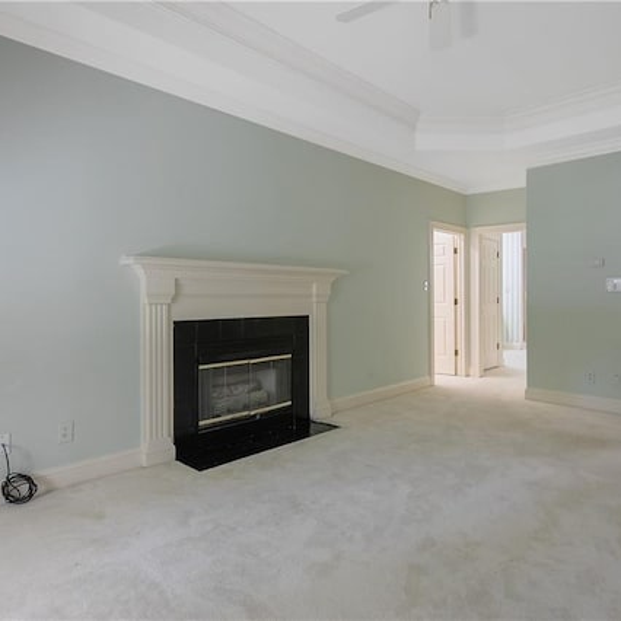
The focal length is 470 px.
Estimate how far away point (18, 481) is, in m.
2.609
